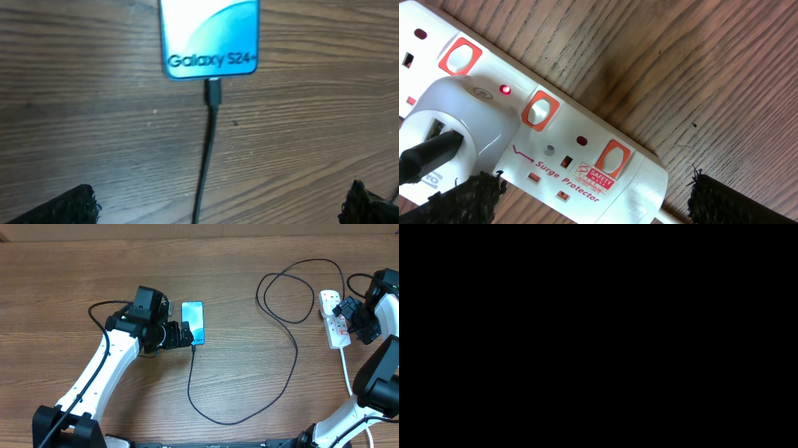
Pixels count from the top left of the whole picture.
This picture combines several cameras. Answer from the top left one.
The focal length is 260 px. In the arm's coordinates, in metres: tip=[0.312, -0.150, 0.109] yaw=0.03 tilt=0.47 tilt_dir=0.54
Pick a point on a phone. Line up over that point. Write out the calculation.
Phone: at (208, 17)
Going straight down, the gripper lands at: (159, 118)
Error right in the picture ≈ 0.036 m
Error up in the picture ≈ 0.075 m
Picture right, in the arm's axes = (cos(yaw), sin(yaw)) = (cos(0.03), sin(0.03)) = (1.000, 0.030)
Picture up, in the arm's axes = (-sin(yaw), cos(yaw)) = (-0.030, 1.000)
Move = error right × picture right + error up × picture up = 0.036 × (1.000, 0.030) + 0.075 × (-0.030, 1.000) = (0.034, 0.076) m
New position = tip + move = (0.312, -0.150) + (0.034, 0.076) = (0.346, -0.074) m
Distance to move = √(0.034² + 0.076²) = 0.083 m
Lined up before moving (within 0.02 m)? 0.083 ≥ 0.02, so no
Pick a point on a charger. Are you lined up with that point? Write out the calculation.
Charger: at (206, 163)
Going straight down, the gripper lands at: (159, 118)
Error right in the picture ≈ 0.037 m
Error up in the picture ≈ -0.042 m
Picture right, in the arm's axes = (cos(yaw), sin(yaw)) = (cos(0.03), sin(0.03)) = (1.000, 0.030)
Picture up, in the arm's axes = (-sin(yaw), cos(yaw)) = (-0.030, 1.000)
Move = error right × picture right + error up × picture up = 0.037 × (1.000, 0.030) + (-0.042) × (-0.030, 1.000) = (0.038, -0.041) m
New position = tip + move = (0.312, -0.150) + (0.038, -0.041) = (0.350, -0.191) m
Distance to move = √(0.038² + (-0.041)²) = 0.056 m
Lined up (within 0.02 m)? 0.056 ≥ 0.02, so no
